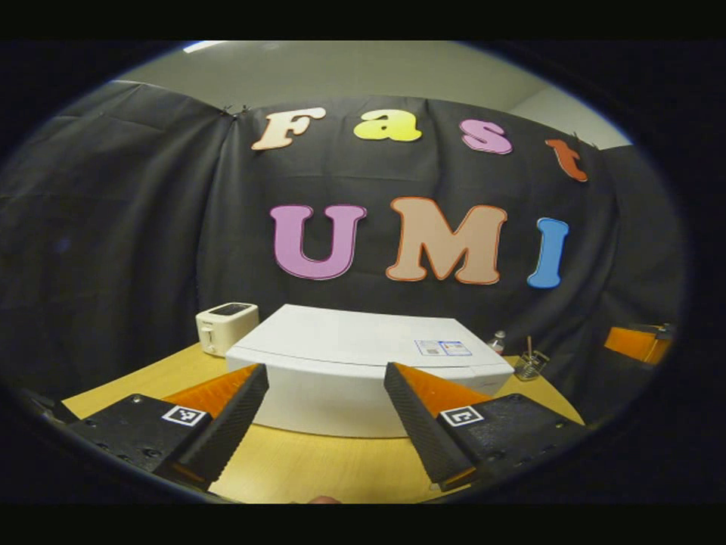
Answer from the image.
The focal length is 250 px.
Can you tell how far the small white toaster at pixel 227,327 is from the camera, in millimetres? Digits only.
560
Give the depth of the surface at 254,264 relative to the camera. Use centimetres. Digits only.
76.5
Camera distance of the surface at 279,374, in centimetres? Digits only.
26.6
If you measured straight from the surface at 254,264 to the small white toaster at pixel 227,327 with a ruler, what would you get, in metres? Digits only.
0.288
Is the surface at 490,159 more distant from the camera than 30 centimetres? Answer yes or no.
yes
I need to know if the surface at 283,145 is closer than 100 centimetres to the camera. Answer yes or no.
yes
